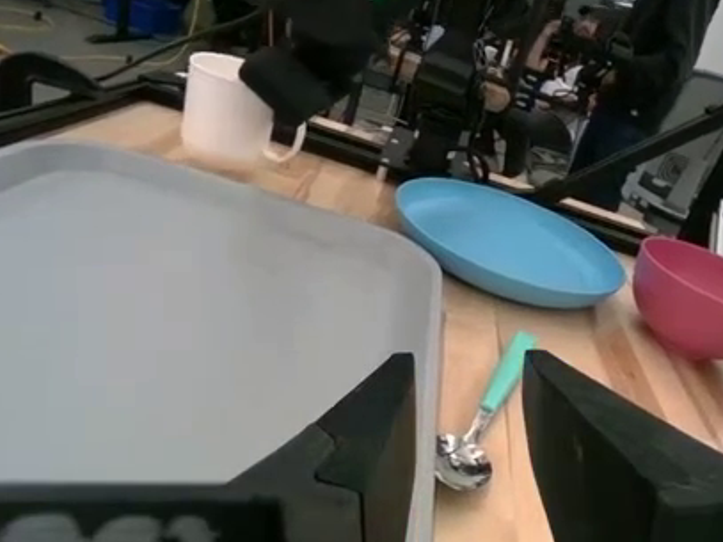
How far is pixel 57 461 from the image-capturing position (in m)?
0.262

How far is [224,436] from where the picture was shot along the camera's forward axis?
0.965 feet

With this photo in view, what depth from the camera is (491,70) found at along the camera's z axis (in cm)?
69.4

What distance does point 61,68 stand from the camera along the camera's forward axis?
0.680 m

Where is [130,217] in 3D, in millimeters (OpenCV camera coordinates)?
(-182, -42, 480)

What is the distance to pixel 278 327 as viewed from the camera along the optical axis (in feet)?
1.292

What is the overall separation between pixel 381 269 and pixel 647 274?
0.250 meters

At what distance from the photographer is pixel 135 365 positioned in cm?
32.7

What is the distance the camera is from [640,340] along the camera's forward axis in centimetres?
51.3

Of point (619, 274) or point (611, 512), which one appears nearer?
point (611, 512)

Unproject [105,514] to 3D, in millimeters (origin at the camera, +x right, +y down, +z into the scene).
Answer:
(-16, 15, 37)

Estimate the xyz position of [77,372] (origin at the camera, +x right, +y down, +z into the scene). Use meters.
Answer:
(-0.144, 0.052, 0.310)

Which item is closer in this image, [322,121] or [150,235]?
[150,235]

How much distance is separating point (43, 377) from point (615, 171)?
2.366ft

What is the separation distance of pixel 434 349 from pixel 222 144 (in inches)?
12.46

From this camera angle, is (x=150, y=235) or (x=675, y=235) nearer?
(x=150, y=235)

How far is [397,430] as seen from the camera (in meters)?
0.075

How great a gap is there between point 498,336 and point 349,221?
17.5 cm

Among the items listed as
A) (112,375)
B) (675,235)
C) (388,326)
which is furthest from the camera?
(675,235)

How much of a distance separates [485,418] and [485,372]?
0.059m

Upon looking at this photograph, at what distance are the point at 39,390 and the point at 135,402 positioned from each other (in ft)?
0.142

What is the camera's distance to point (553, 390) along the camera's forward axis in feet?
0.277

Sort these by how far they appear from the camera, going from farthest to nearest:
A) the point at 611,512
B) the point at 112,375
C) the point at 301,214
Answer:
the point at 301,214
the point at 112,375
the point at 611,512
